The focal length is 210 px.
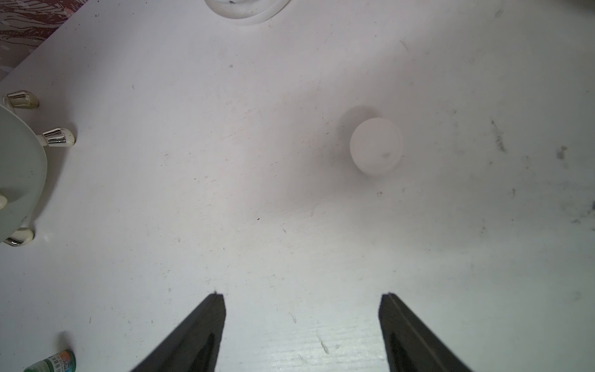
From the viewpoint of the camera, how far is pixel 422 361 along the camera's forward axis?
0.06 m

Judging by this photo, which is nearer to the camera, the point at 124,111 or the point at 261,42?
the point at 261,42

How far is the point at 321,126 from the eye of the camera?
7.29 inches

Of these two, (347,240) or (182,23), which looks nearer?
(347,240)

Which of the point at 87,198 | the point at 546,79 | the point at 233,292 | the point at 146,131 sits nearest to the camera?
the point at 546,79

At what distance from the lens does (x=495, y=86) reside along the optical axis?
145 mm

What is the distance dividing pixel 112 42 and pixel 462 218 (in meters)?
0.45

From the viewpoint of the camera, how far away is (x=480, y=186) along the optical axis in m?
0.14

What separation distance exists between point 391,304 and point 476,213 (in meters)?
0.11

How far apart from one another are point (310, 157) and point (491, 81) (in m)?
0.14

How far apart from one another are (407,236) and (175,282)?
230 mm

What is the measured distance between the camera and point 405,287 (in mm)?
156

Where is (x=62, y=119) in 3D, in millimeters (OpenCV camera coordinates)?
(-348, -92, 319)

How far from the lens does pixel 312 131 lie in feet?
0.62

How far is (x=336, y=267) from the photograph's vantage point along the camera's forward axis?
6.85 inches

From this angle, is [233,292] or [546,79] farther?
[233,292]

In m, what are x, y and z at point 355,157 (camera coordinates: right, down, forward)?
(0.039, -0.018, 0.143)

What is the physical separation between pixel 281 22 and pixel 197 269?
24.3 cm

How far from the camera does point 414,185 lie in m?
0.16

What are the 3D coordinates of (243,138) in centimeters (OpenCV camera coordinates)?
(-5.3, -4.4, 21.1)

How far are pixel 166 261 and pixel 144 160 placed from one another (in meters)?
0.11

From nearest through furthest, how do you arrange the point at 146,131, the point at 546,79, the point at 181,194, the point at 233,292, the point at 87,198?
1. the point at 546,79
2. the point at 233,292
3. the point at 181,194
4. the point at 146,131
5. the point at 87,198

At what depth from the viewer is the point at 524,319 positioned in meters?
0.13
